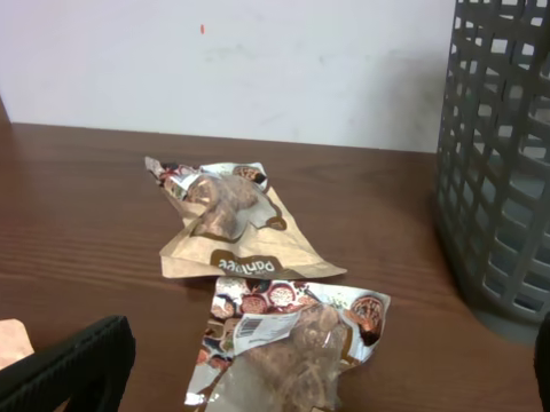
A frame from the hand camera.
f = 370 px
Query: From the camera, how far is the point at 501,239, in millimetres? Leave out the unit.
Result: 259
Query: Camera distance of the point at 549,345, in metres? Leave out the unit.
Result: 0.078
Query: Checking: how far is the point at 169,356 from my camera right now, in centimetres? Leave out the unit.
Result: 28.1
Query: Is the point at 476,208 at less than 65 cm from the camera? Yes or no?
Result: yes
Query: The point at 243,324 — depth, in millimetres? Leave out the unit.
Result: 279
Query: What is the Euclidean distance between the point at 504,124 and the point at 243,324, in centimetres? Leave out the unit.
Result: 22.9
